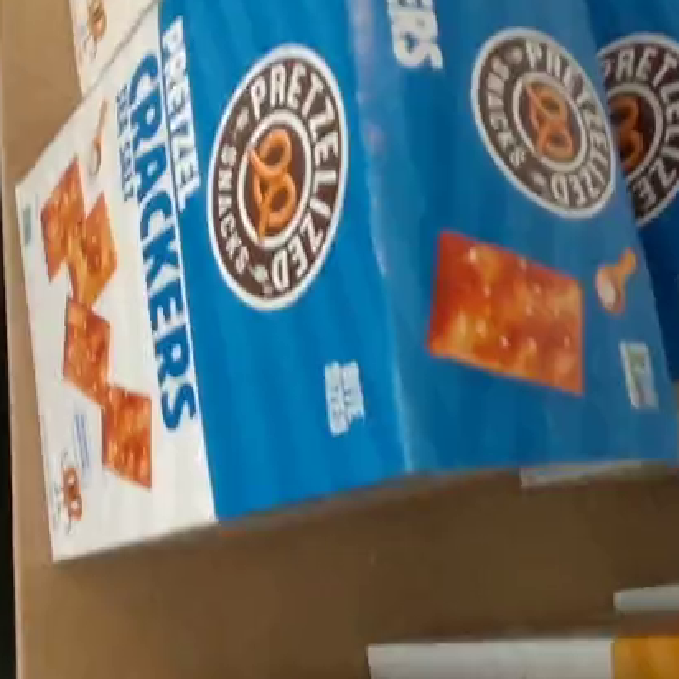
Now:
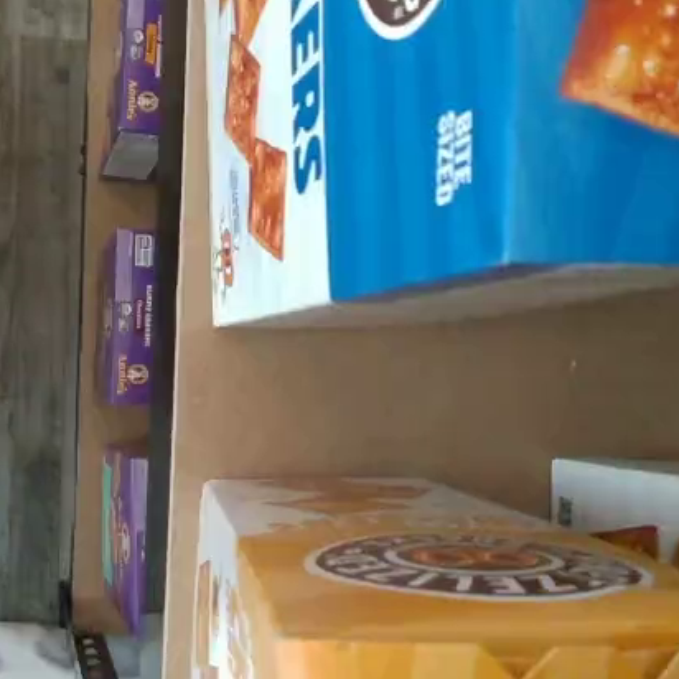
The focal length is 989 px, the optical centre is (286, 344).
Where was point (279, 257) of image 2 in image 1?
[146, 487]
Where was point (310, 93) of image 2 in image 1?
[176, 348]
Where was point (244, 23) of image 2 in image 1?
[85, 290]
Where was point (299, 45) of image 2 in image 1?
[159, 310]
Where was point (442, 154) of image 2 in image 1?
[331, 395]
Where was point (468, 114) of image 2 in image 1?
[354, 364]
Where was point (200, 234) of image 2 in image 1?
[34, 473]
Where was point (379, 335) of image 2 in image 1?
[207, 551]
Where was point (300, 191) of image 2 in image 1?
[171, 429]
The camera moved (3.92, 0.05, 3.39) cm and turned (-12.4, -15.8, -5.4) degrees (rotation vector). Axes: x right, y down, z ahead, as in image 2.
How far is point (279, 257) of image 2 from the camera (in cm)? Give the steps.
Same point in image 1: (146, 487)
Lens distortion: small
Without the rotation = (146, 487) rotated by (12.4, 15.8, 5.4) degrees = (419, 270)
Disparity in x = 419 - 279 = 140 px
Pixels from centre = 419 - 286 = 133 px
Depth = (focal length * move right - pixels from centre * move ahead) / disparity = (989 * 3.92 - 133 * 3.39) / 140 = (3876.88 - 450.87) / 140 = 3426.01 / 140 = 24.5 cm
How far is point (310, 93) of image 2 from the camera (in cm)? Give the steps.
Same point in image 1: (176, 348)
Lens distortion: small
Without the rotation = (176, 348) rotated by (12.4, 15.8, 5.4) degrees = (463, 131)
Disparity in x = 463 - 310 = 153 px
Pixels from centre = 463 - 286 = 177 px
Depth = (focal length * move right - pixels from centre * move ahead) / disparity = (989 * 3.92 - 177 * 3.39) / 153 = (3876.88 - 600.03) / 153 = 3276.85 / 153 = 21.4 cm
